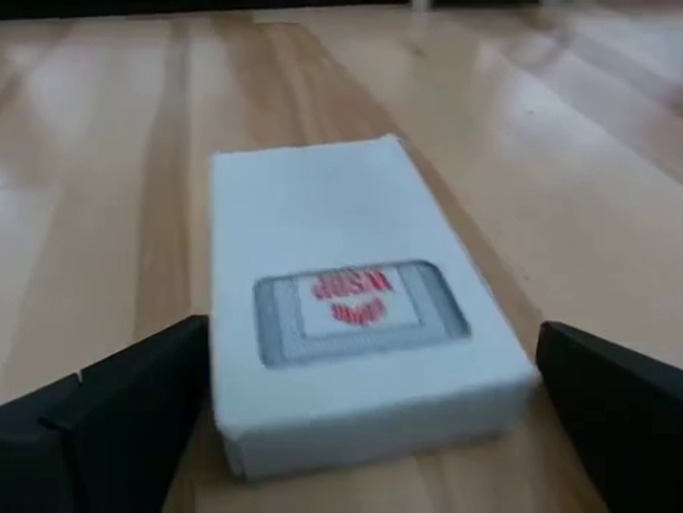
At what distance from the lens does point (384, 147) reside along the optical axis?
147 mm

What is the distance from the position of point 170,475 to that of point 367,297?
5.2 cm

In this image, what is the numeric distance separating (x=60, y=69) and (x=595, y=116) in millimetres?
260

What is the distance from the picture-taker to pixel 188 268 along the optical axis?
130 mm

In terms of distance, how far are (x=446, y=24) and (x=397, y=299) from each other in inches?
10.48

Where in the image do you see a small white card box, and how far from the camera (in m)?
[355, 355], 0.088 m

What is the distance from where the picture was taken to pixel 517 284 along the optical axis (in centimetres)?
13.0

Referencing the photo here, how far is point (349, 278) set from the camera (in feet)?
0.335

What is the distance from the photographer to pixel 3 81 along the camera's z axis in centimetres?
21.8

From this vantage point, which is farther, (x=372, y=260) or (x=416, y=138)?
(x=416, y=138)

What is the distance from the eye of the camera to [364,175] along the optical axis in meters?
0.134

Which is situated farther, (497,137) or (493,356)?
(497,137)

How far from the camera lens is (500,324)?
0.094m

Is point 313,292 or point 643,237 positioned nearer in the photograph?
point 313,292

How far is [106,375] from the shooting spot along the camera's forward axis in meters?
0.074

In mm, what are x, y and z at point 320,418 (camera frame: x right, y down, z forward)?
(-4, 28, 79)

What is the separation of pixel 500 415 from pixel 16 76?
0.262 m

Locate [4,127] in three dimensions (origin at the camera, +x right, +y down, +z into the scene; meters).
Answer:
(-0.138, -0.053, 0.186)
